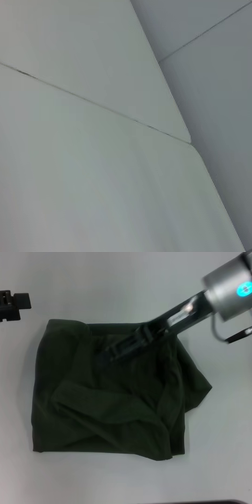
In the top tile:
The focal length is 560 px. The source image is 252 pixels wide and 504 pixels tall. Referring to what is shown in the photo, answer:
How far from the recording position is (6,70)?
21.34 inches

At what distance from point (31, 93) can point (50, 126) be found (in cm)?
3.9

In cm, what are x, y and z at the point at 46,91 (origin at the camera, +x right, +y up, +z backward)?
(-8.3, 3.6, -59.2)

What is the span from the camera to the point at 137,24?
3.417ft

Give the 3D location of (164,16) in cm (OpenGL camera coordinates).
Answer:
(7.0, 20.3, -105.2)

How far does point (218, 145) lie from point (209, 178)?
0.064 m

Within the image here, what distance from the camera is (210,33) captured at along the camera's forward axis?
1.003 m

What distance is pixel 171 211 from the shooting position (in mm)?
718

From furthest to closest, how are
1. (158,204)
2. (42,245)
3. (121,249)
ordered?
(158,204) > (121,249) > (42,245)

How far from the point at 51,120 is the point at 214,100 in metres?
0.475

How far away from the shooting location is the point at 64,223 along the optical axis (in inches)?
19.23

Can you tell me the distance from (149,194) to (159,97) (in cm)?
28.4

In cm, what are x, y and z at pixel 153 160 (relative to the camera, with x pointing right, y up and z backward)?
(3.6, -4.6, -75.8)

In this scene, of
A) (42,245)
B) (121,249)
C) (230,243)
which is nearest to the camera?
(42,245)

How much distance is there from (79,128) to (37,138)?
92mm

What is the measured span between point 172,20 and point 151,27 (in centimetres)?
4.4

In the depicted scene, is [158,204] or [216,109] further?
[216,109]

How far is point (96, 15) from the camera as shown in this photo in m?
0.865

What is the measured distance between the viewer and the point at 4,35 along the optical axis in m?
0.576

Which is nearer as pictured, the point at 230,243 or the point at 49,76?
the point at 49,76

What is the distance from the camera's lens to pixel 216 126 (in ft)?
3.194

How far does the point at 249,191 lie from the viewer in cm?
92.7
